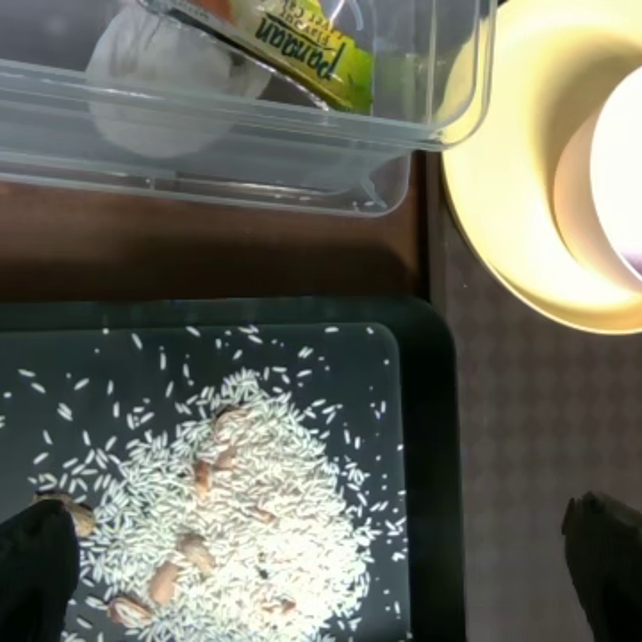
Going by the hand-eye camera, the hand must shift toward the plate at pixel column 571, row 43 up.
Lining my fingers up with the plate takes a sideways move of 13.9 centimetres to the right.
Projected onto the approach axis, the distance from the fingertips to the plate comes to 27.8 centimetres.
